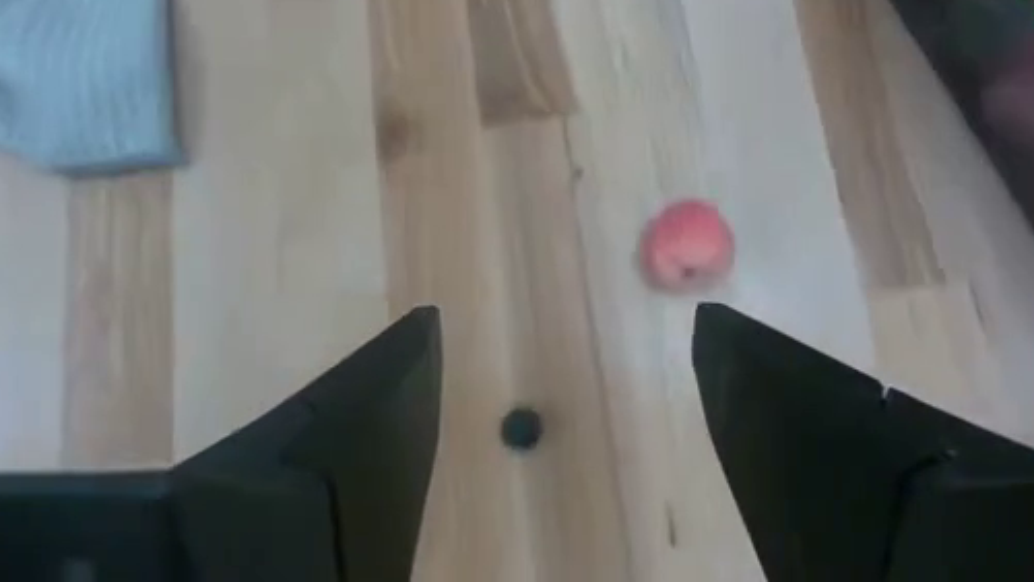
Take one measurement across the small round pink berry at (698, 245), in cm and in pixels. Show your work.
Real size ≈ 3.3 cm
Endpoints: (638, 245), (733, 245)
Size in the image = 733 − 638 = 95 px
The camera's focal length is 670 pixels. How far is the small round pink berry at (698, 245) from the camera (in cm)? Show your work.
Depth = focal length × real size ÷ size in the image = 670 × 3.3 ÷ 95 = 23.3 cm
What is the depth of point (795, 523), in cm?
7.6
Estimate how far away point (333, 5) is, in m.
0.288
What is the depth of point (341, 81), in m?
0.280
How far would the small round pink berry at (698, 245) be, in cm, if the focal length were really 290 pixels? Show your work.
Depth = focal length × real size ÷ size in the image = 290 × 3.3 ÷ 95 = 10.1 cm
